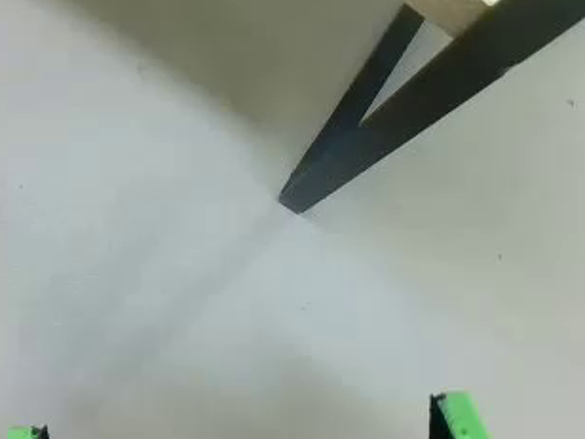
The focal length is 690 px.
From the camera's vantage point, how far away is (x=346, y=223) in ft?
0.880

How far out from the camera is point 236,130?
0.264 meters

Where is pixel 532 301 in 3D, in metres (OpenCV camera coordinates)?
(0.104, 0.035, 0.282)

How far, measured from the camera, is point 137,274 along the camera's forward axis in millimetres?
247

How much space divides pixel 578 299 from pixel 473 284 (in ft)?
0.181

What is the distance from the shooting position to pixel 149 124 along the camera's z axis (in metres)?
0.257

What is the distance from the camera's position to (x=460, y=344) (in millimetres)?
272

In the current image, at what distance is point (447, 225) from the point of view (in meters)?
0.278

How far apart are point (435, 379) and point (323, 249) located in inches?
2.75

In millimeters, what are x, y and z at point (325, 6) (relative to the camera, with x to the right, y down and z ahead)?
(15, -90, 281)

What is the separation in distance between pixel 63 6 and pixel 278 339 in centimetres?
15.8

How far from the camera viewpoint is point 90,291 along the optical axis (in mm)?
242

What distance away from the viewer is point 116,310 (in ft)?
0.798

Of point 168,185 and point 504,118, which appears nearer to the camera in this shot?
point 168,185

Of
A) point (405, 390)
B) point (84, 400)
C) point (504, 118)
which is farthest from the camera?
point (504, 118)

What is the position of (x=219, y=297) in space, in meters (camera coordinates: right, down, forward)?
(-0.027, 0.029, 0.253)

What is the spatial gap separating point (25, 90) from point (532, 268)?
8.78 inches

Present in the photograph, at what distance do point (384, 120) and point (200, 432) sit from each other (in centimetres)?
14.1

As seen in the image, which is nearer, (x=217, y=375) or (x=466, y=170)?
(x=217, y=375)

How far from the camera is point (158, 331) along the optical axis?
0.246 meters

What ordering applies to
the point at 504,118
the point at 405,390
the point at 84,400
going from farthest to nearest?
the point at 504,118
the point at 405,390
the point at 84,400

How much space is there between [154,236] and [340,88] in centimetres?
9.7

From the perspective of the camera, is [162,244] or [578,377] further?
[578,377]
